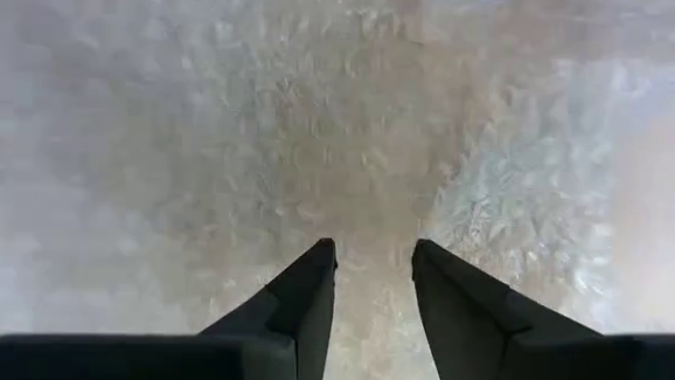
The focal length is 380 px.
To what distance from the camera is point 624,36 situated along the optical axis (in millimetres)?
109

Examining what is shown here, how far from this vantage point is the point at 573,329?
0.059 meters

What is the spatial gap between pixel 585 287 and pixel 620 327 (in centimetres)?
2.1

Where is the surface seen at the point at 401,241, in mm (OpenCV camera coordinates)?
(20, 16, 118)

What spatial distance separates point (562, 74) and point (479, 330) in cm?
8.6

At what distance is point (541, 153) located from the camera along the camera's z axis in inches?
4.51

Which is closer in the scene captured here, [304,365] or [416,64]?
[304,365]

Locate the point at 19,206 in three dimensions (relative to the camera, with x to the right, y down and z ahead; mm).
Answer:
(-94, 5, 114)

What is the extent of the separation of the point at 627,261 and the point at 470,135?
0.230 ft

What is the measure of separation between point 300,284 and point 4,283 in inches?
4.11

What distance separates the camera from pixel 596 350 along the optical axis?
0.039 m

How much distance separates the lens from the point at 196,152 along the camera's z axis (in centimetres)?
11.2

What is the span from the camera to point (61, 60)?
4.23 inches

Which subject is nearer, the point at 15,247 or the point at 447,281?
the point at 447,281

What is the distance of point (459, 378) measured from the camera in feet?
0.244

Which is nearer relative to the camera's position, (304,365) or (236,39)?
(304,365)

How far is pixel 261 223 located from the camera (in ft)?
0.382
